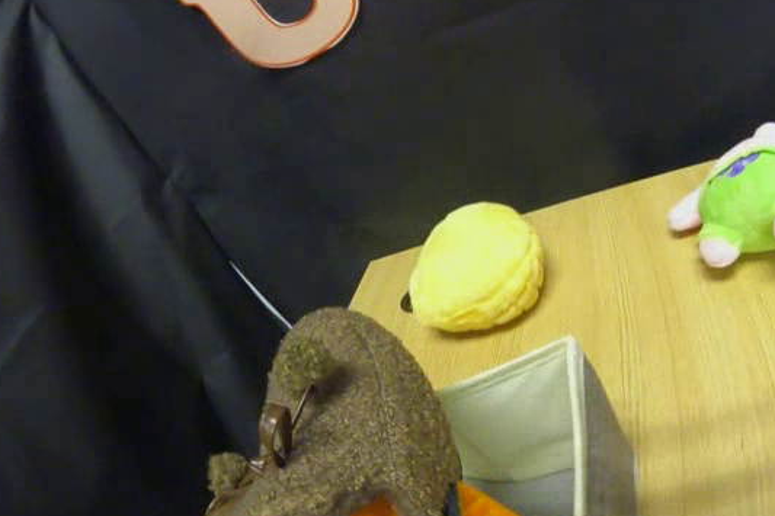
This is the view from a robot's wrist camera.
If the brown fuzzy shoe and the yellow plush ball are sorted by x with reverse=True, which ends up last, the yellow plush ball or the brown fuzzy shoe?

the brown fuzzy shoe

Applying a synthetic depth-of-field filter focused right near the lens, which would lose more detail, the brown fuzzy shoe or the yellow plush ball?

the yellow plush ball

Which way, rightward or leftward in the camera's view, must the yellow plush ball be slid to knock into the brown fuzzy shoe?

leftward

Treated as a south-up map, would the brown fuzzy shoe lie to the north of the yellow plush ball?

yes

